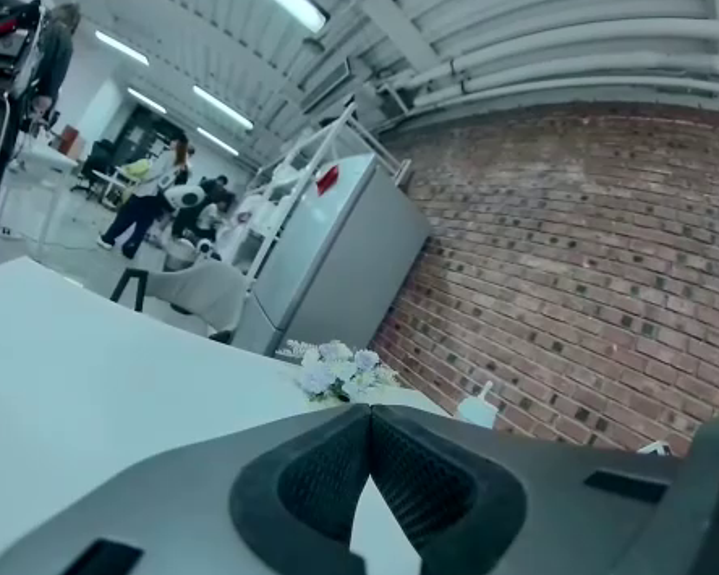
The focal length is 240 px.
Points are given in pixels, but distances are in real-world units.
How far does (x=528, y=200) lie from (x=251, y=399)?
1.355m

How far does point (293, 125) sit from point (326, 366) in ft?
14.232

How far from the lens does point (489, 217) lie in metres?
1.154

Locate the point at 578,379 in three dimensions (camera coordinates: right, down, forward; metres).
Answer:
(0.754, 0.323, 0.643)

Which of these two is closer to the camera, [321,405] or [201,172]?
[321,405]

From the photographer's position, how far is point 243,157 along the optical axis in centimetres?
412.8

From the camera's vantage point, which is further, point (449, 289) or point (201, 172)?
point (201, 172)

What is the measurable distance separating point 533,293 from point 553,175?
2.101 feet

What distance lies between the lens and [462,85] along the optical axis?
1312 mm

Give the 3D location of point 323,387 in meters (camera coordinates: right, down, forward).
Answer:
(-0.075, 0.205, 0.478)

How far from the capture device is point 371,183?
1023 millimetres

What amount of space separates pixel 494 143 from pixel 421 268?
955 millimetres

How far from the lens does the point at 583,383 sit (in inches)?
24.68

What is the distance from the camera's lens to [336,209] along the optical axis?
100.6 centimetres

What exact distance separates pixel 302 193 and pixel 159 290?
92.4 cm

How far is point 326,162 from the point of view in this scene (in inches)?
57.65

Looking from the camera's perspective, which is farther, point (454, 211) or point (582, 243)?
point (454, 211)

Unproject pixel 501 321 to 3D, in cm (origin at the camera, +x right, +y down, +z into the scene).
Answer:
(59.4, 14.5, 93.6)

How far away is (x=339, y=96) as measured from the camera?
2.220 metres

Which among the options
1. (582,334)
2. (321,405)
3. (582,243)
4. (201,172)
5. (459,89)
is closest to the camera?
(321,405)

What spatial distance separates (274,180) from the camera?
209.5cm

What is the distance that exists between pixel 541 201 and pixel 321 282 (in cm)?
110.5

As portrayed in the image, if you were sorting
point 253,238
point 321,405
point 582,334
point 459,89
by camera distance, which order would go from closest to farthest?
point 321,405, point 582,334, point 459,89, point 253,238
